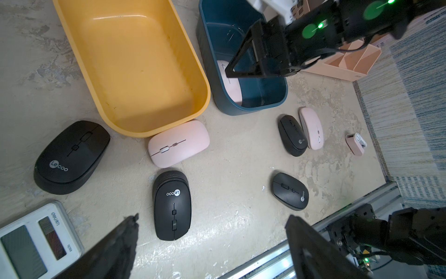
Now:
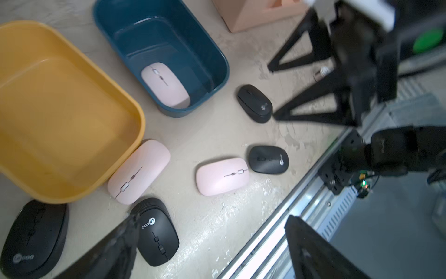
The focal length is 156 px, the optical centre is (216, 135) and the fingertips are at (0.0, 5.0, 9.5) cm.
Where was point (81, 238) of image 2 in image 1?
[106, 177]
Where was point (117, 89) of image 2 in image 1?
[198, 64]
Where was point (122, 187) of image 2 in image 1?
[163, 148]
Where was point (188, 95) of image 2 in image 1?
[241, 99]
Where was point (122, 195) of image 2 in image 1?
[159, 156]
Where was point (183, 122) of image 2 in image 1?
[228, 120]
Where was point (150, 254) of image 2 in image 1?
[162, 224]
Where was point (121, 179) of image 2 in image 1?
[164, 142]
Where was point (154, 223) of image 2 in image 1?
[178, 195]
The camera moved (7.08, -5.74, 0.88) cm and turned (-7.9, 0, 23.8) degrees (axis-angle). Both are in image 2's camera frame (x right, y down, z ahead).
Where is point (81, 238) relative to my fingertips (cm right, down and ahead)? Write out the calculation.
Match in image 1: (106, 177)
Lens distortion: small
With the camera's turn undone = (106, 177) rotated by (7.9, 0, -23.8) degrees = (132, 194)
Parallax in x = 132 − 81 = 51 px
Pixels from centre = 132 − 216 = -84 px
Depth = (focal length × move right − pixels from centre × move ahead) ÷ parallax = (156 × 7.08 − (-84) × 0.88) ÷ 51 = (1104.48 − (-73.92)) ÷ 51 = 1178.4 ÷ 51 = 23.1 cm
Right of the camera ≈ -20.1 cm
Down from the camera ≈ 14.3 cm
Offset = (right, down, depth) − fingertips = (-20.1, 14.3, 23.1) − (0.0, 5.0, 9.5) = (-20.1, 9.3, 13.6) cm
Would the fingertips close on that exact spot? no
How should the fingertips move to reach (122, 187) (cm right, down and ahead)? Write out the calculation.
Match in image 1: (163, 148)
Lens distortion: small
With the camera's turn undone = (163, 148) rotated by (7.9, 0, -23.8) degrees = (169, 147)
Parallax in x = 169 − 122 = 47 px
Pixels from centre = 169 − 216 = -47 px
Depth = (focal length × move right − pixels from centre × move ahead) ÷ parallax = (156 × 7.08 − (-47) × 0.88) ÷ 47 = (1104.48 − (-41.36)) ÷ 47 = 1145.84 ÷ 47 = 24.4 cm
Right of the camera ≈ -14.7 cm
Down from the camera ≈ 7.5 cm
Offset = (right, down, depth) − fingertips = (-14.7, 7.5, 24.4) − (0.0, 5.0, 9.5) = (-14.7, 2.5, 14.9) cm
Would the fingertips close on that exact spot? no
